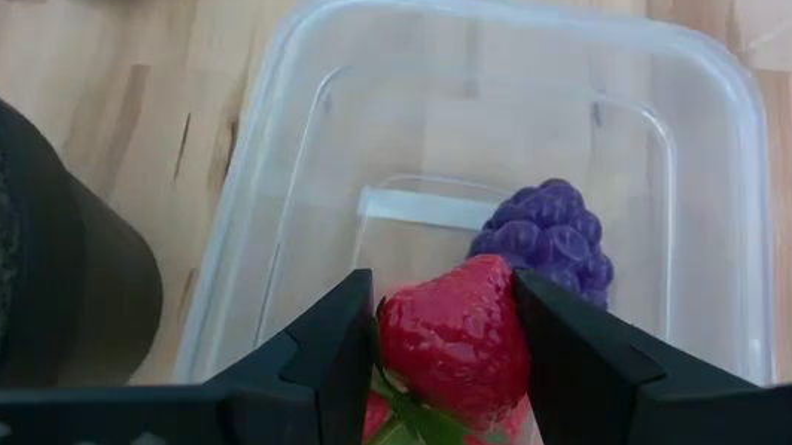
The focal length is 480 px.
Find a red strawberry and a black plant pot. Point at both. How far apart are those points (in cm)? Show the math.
Red strawberry: at (456, 353), depth ~ 8.5 cm
Black plant pot: at (88, 289), depth ~ 12.5 cm
Gap across the image ~ 9.1 cm
Depth gap = 12.5 - 8.5 = 4.0 cm
Total distance = sqrt(gap across the image**2 + depth gap**2) = sqrt(9.1**2 + 4.0**2) = 9.9 cm
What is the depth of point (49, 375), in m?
0.111
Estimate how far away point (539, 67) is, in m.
0.134
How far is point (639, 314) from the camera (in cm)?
18.7
